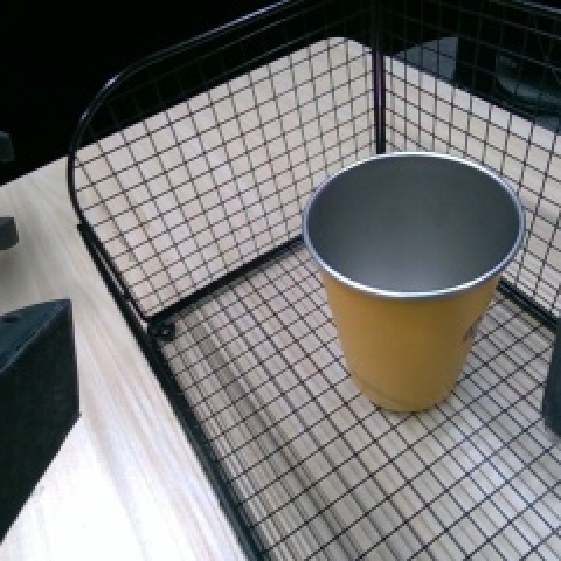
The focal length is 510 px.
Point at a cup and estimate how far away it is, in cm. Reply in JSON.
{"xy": [414, 216], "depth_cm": 25.0}
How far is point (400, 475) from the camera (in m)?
0.250
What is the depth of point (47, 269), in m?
0.411
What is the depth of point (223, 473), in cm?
26.6
